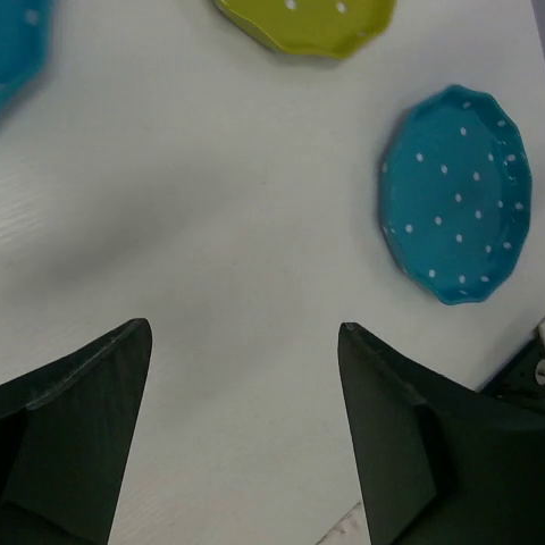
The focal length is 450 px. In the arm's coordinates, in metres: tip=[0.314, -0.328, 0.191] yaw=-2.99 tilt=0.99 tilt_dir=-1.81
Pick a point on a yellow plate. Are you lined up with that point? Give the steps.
Yellow plate: at (302, 27)
Going straight down, the gripper lands at: (131, 305)
Offset right in the picture ≈ 0.119 m
Offset up in the picture ≈ 0.204 m
Picture right, in the arm's axes = (cos(yaw), sin(yaw)) = (cos(-2.99), sin(-2.99)) = (-0.989, -0.151)
Picture up, in the arm's axes = (-sin(yaw), cos(yaw)) = (0.151, -0.989)
Move = offset right * picture right + offset up * picture up = 0.119 * (-0.989, -0.151) + 0.204 * (0.151, -0.989) = (-0.087, -0.220) m
Target = tip + move = (0.314, -0.328) + (-0.087, -0.220) = (0.227, -0.548) m
Distance to move = sqrt((-0.087)^2 + (-0.220)^2) = 0.237 m
Lined up (within 0.02 m)? 0.237 >= 0.02, so no
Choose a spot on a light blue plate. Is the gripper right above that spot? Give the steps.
Light blue plate: at (455, 173)
Going straight down, the gripper lands at: (131, 305)
Offset right in the picture ≈ 0.300 m
Offset up in the picture ≈ 0.119 m
Picture right, in the arm's axes = (cos(yaw), sin(yaw)) = (cos(-2.99), sin(-2.99)) = (-0.989, -0.151)
Picture up, in the arm's axes = (-sin(yaw), cos(yaw)) = (0.151, -0.989)
Move = offset right * picture right + offset up * picture up = 0.300 * (-0.989, -0.151) + 0.119 * (0.151, -0.989) = (-0.279, -0.163) m
Target = tip + move = (0.314, -0.328) + (-0.279, -0.163) = (0.035, -0.491) m
Distance to move = sqrt((-0.279)^2 + (-0.163)^2) = 0.323 m
Lined up (within 0.02 m)? 0.323 >= 0.02, so no
